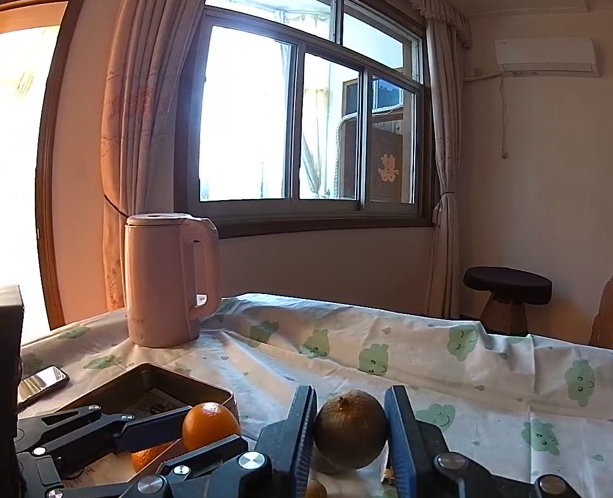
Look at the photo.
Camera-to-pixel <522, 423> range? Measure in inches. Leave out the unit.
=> 11.3
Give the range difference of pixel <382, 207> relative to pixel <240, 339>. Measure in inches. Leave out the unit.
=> 64.0
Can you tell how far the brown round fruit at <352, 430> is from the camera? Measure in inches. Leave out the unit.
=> 3.7
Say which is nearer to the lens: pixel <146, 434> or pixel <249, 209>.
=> pixel <146, 434>
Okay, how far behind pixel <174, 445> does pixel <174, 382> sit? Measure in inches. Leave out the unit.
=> 5.0
